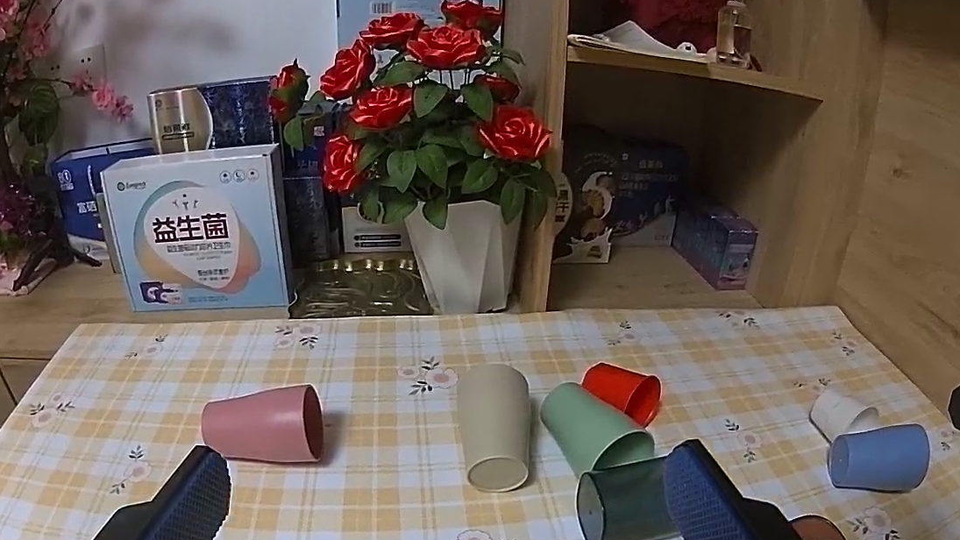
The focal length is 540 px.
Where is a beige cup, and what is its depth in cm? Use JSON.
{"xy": [494, 395], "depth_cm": 48.1}
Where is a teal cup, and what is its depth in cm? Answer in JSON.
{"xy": [591, 430], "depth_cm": 44.1}
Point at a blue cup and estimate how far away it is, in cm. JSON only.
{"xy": [888, 458], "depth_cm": 38.2}
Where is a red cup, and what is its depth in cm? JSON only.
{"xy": [635, 395], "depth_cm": 53.1}
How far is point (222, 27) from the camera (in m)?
0.848
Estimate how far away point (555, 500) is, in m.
0.447
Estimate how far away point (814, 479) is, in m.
0.438
